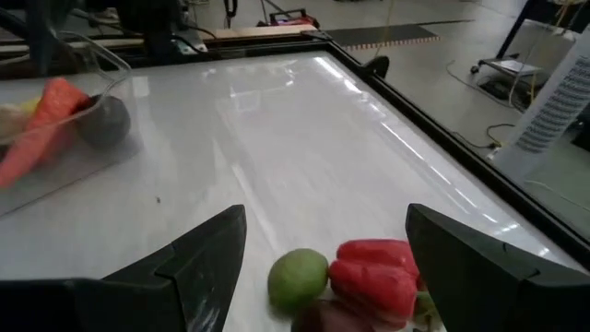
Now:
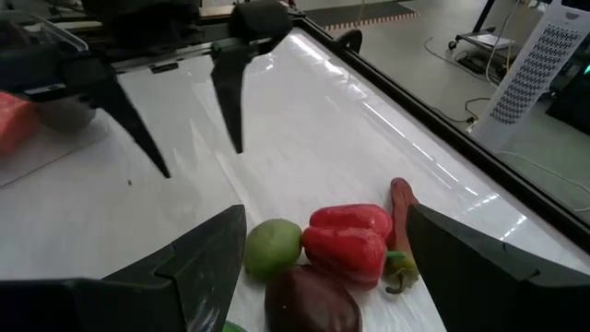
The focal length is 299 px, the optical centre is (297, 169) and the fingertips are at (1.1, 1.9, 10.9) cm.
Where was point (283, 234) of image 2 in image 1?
[309, 266]
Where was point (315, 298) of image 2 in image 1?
out of view
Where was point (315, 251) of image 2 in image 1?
[343, 287]
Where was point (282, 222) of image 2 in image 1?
[309, 253]
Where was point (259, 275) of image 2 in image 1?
[284, 307]
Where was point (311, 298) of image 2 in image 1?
out of view
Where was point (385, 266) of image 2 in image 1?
[415, 307]
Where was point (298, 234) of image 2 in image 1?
[324, 267]
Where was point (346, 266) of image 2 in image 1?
[375, 305]
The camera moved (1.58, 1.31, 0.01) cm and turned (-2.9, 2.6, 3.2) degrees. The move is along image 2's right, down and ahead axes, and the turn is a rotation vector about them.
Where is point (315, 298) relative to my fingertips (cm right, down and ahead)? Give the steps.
In image 1: out of view, so can't triangulate
Depth by eye ≈ 20.1 cm
Right of the camera = (x - centre x) × depth / focal length = (315 - 297) × 20.1 / 299 = 1.2 cm
Down from the camera = (y - centre y) × depth / focal length = (298 - 169) × 20.1 / 299 = 8.7 cm
From the fingertips = (right, down, depth) - fingertips = (1.2, 8.7, 20.1) - (1.1, 1.9, 10.9) = (0.1, 6.8, 9.2) cm
Is that point where the fingertips would close? no
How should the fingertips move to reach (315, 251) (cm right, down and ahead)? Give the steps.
In image 1: (343, 287)
Lens distortion: small
Without the rotation = (343, 287) rotated by (2.9, -2.6, -3.2) degrees = (334, 267)
Parallax in x = 334 - 315 = 19 px
Pixels from centre = 334 - 297 = 37 px
Depth = (focal length × move right - pixels from centre × move ahead) / parallax = (299 × 1.58 - 37 × 0.01) / 19 = (472.42 - 0.37) / 19 = 472.05 / 19 = 24.8 cm
Right of the camera = (x - centre x) × depth / focal length = (315 - 297) × 24.8 / 299 = 1.5 cm
Down from the camera = (y - centre y) × depth / focal length = (251 - 169) × 24.8 / 299 = 6.8 cm
From the fingertips = (right, down, depth) - fingertips = (1.5, 6.8, 24.8) - (1.1, 1.9, 10.9) = (0.4, 4.9, 13.9) cm
Is that point where the fingertips would close? no
